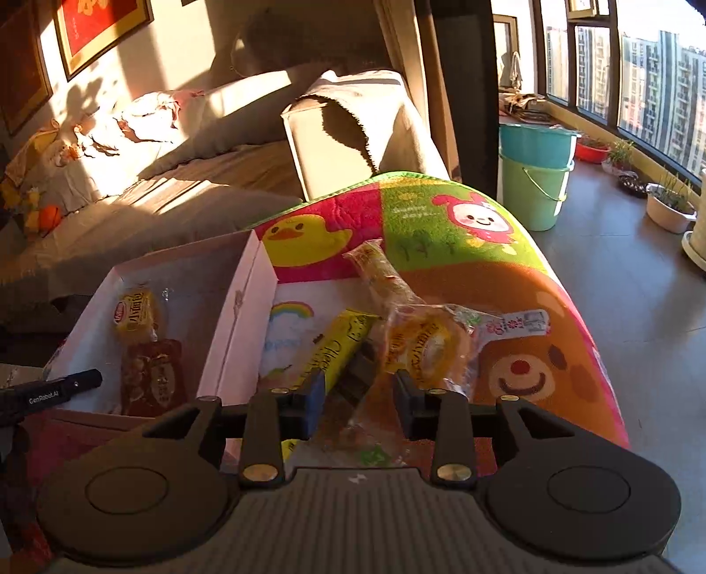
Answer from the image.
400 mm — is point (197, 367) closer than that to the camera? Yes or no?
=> yes
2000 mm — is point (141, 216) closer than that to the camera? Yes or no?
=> yes
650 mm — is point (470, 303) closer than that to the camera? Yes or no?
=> yes
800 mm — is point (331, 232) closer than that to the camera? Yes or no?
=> yes
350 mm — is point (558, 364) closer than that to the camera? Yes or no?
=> yes
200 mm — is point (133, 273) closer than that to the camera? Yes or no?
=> no
